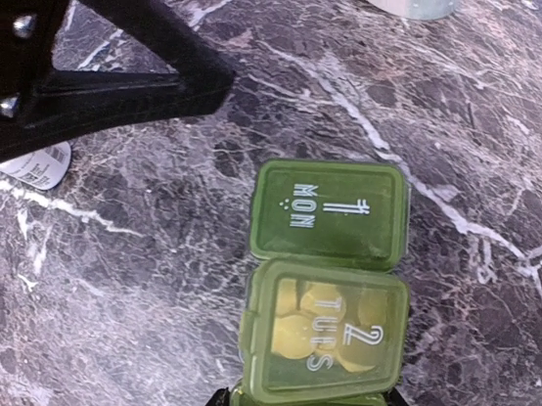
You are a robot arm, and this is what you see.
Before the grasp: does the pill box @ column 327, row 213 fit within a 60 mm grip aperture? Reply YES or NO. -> YES
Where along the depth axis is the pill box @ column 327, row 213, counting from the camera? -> The depth is 8.4 cm.
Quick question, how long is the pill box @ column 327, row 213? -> Somewhere around 4.0 cm.
